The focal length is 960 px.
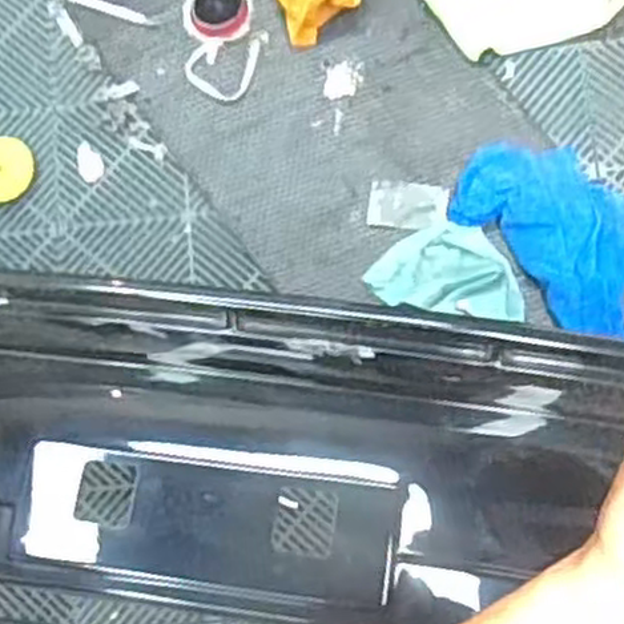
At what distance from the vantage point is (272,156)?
4.655 ft

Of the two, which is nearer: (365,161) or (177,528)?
(177,528)

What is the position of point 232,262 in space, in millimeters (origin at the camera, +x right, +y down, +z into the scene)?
(-113, -66, 1359)

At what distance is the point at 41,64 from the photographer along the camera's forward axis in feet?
4.816

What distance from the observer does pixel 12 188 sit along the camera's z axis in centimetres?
141.8

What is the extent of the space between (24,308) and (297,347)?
268mm

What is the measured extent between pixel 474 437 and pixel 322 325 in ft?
0.567

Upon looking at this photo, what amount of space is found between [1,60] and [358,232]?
0.598m

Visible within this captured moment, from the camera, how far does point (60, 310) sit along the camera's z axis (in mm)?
923

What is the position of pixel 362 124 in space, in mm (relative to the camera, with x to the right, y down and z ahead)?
(72, -266, 1430)

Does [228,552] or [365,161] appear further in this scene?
[365,161]

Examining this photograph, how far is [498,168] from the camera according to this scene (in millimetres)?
1344

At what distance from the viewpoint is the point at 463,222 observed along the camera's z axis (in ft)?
4.427

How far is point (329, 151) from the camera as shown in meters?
1.423

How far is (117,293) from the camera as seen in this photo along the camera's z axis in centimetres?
90.7

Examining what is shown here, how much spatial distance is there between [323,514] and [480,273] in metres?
0.584

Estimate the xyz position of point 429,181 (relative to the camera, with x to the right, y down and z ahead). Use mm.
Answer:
(161, -176, 1363)

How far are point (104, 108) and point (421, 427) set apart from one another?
0.798 m

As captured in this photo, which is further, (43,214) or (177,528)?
(43,214)

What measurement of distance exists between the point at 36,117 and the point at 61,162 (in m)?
0.085

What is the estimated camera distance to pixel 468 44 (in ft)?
4.721
